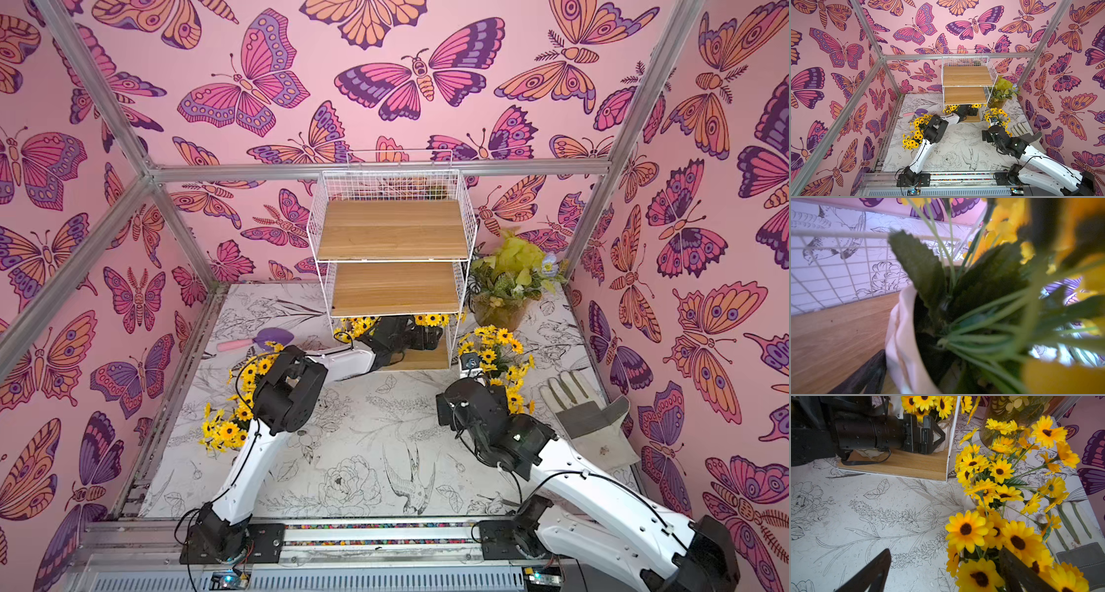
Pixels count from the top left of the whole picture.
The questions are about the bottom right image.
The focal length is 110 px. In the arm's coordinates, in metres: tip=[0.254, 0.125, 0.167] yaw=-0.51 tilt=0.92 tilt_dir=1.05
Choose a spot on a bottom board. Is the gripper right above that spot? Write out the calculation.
Bottom board: at (910, 463)
Spot straight below the gripper: (944, 552)
Gap right in the picture ≈ -0.099 m
Gap up in the picture ≈ 0.205 m
Picture right, in the arm's axes = (cos(yaw), sin(yaw)) = (cos(-0.51), sin(-0.51)) = (0.873, -0.488)
Picture up, in the arm's axes = (-sin(yaw), cos(yaw)) = (0.488, 0.873)
Move = gap right · picture right + gap up · picture up = -0.099 · (0.873, -0.488) + 0.205 · (0.488, 0.873) = (0.014, 0.227) m
New position = tip + move = (0.254, 0.125) + (0.014, 0.227) = (0.268, 0.352) m
Length of the move = √(0.014² + 0.227²) = 0.227 m
Lined up (within 0.02 m)? 0.227 ≥ 0.02, so no
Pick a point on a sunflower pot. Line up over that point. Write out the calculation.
Sunflower pot: at (944, 427)
Spot straight below the gripper: (944, 552)
Gap right in the picture ≈ -0.004 m
Gap up in the picture ≈ 0.258 m
Picture right, in the arm's axes = (cos(yaw), sin(yaw)) = (cos(-0.51), sin(-0.51)) = (0.873, -0.488)
Picture up, in the arm's axes = (-sin(yaw), cos(yaw)) = (0.488, 0.873)
Move = gap right · picture right + gap up · picture up = -0.004 · (0.873, -0.488) + 0.258 · (0.488, 0.873) = (0.122, 0.227) m
New position = tip + move = (0.254, 0.125) + (0.122, 0.227) = (0.376, 0.352) m
Length of the move = √(0.122² + 0.227²) = 0.258 m
Lined up before the move (within 0.02 m)? 0.258 ≥ 0.02, so no
